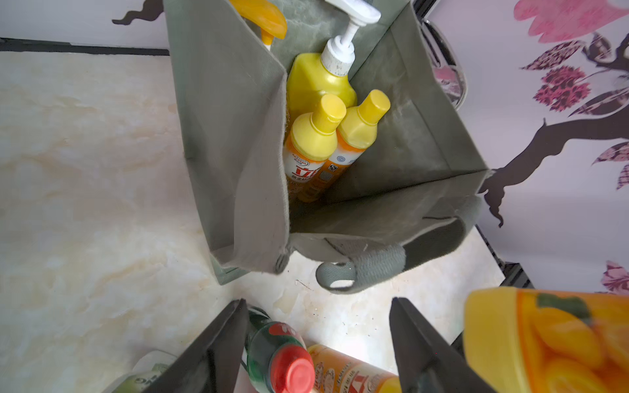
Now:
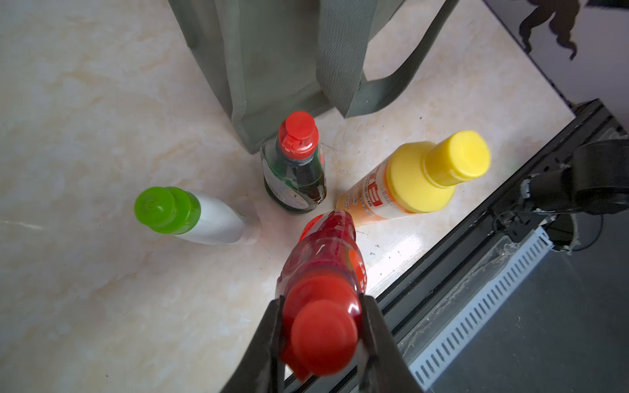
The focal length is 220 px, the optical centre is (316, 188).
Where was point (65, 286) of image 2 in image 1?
out of view
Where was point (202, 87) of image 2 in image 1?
[186, 199]
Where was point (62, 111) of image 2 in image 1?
[0, 200]
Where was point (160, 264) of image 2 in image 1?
out of view
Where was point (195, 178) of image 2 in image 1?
[145, 310]
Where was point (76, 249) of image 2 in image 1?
out of view
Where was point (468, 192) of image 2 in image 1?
hidden
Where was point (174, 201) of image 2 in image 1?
moved
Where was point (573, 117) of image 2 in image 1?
[503, 278]
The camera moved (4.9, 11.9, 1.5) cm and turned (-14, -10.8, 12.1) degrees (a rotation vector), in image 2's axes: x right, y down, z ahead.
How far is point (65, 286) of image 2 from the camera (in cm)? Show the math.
Same point in image 1: out of view, so can't triangulate
Depth by eye: about 27.4 cm
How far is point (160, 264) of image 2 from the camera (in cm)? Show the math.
Same point in image 1: out of view, so can't triangulate
Depth by eye: about 29.6 cm
